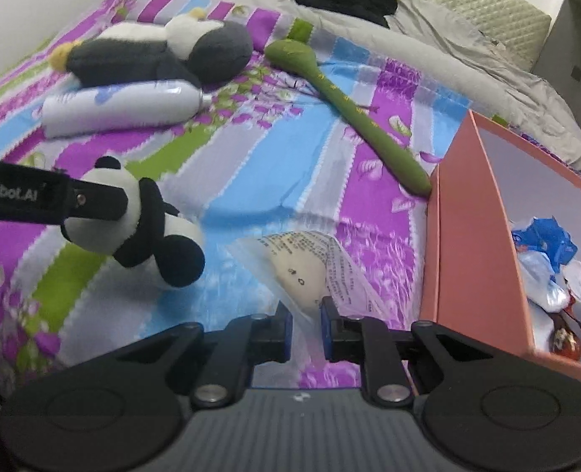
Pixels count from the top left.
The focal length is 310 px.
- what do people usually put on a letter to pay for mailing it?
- a postage stamp
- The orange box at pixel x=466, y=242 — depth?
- around 8.0 inches
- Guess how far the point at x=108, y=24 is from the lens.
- around 24.2 inches
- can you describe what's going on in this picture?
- a black gripper is at a crumpled, see-through piece of plastic on a colorful striped sheet with a floral pattern. another black gripper on the left is by a gray and black plush toy, and there's a long green stuffed item and a white cylinder further back. on the right is a pinkish-brown box with some plastic bags inside.
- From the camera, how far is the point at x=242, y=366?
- around 2.7 inches
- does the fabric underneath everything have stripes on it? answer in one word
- yes
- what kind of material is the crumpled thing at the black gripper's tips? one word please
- plastic
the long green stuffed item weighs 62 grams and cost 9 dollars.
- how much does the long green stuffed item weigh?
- it weighs 62 grams.
